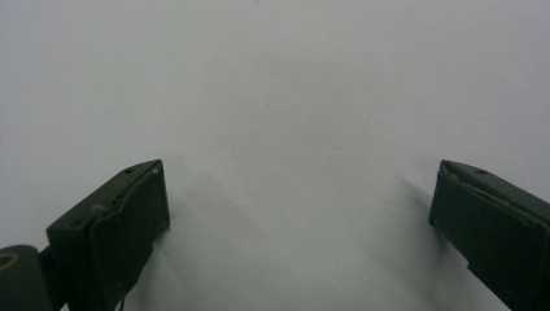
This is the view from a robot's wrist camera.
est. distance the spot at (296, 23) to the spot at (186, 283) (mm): 128
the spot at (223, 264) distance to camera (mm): 96
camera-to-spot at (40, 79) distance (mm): 128
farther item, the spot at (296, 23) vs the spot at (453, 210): spot at (296, 23)
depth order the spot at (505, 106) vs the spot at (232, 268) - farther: spot at (505, 106)
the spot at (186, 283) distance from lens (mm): 93
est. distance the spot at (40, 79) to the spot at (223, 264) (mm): 119
